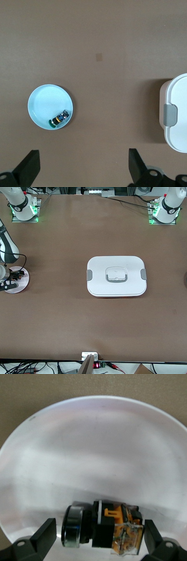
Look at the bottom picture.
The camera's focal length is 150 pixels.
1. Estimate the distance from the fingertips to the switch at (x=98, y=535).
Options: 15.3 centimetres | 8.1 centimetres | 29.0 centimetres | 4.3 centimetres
4.3 centimetres
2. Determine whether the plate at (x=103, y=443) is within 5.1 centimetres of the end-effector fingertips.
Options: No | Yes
No
